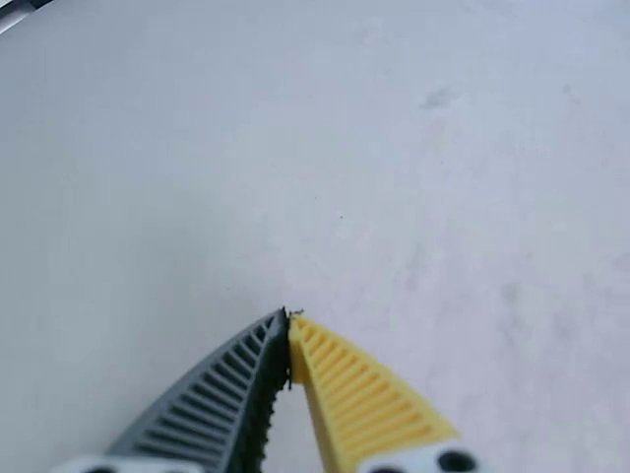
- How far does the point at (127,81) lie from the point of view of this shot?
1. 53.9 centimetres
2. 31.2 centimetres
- 2. 31.2 centimetres
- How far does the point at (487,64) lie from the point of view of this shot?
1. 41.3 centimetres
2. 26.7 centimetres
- 2. 26.7 centimetres
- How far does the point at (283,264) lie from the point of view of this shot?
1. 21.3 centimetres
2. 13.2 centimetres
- 1. 21.3 centimetres
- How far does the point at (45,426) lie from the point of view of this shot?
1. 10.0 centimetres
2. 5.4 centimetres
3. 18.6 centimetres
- 3. 18.6 centimetres
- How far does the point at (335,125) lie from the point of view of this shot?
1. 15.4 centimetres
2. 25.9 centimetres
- 2. 25.9 centimetres
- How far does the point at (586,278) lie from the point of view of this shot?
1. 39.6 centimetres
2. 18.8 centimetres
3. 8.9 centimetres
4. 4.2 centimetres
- 2. 18.8 centimetres
